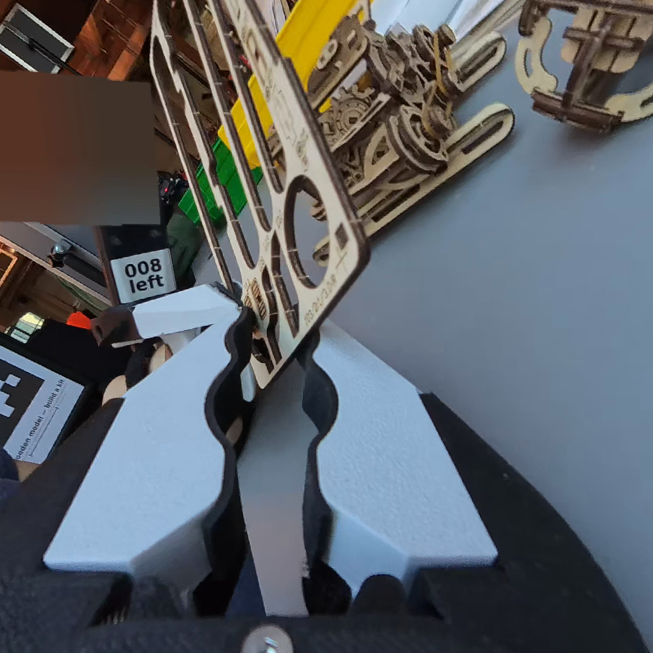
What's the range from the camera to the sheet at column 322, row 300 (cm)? Approximately 10.5 cm.
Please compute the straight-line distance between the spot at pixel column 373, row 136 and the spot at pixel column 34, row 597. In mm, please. It comes to 212 mm.
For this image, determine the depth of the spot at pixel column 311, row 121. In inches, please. 3.7 in from the camera.
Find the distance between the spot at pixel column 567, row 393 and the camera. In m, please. 0.128 m, roughly.
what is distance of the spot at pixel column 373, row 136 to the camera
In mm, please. The spot at pixel column 373, row 136 sits about 215 mm away.
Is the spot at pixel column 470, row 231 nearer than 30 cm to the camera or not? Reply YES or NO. YES
